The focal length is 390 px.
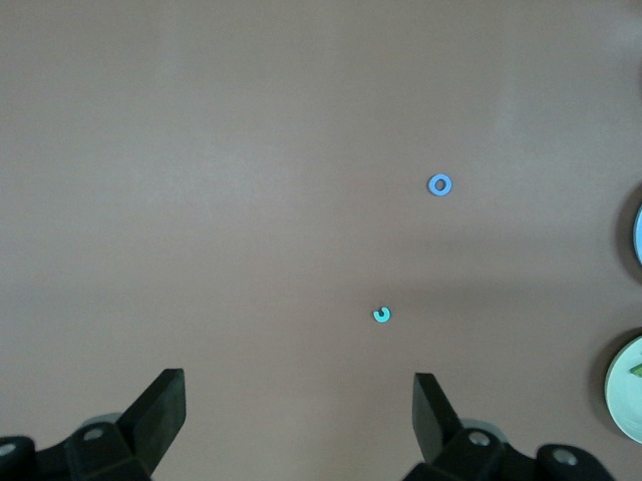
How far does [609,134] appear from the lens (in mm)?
590

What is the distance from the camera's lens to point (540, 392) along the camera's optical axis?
2.083 ft

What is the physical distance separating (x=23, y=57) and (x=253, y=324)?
546 millimetres

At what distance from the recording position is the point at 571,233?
0.61 m

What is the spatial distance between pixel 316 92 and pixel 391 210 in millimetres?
215

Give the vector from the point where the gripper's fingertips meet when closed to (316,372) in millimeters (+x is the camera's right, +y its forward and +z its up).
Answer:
(-2, 474, -147)

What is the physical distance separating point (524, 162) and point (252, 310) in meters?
0.49

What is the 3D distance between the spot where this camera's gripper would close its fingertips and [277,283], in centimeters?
46.5

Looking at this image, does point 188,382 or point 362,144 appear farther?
point 188,382

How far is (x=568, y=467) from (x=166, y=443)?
0.397 ft

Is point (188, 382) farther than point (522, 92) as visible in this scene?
Yes

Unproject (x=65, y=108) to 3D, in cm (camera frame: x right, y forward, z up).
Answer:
(-40.5, 60.3, 21.3)

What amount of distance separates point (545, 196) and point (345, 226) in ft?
1.03

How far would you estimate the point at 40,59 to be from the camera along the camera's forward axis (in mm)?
597

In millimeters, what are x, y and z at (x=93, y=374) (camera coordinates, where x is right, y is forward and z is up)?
(-387, 647, -218)

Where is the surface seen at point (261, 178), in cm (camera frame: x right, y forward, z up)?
(-9.8, 60.8, 10.3)

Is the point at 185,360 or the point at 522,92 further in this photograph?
the point at 185,360

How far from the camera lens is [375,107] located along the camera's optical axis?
0.59 m

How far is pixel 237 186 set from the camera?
610mm

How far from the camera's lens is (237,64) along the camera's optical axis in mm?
590

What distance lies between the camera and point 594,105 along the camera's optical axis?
586 millimetres

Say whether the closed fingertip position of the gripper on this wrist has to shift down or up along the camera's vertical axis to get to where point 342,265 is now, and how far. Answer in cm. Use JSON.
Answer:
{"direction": "up", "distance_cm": 3.0}

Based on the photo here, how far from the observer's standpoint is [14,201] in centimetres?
62.0

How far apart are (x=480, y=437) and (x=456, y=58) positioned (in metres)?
0.60

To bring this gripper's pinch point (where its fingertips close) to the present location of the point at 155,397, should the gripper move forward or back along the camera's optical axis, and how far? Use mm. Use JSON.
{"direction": "back", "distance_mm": 32}
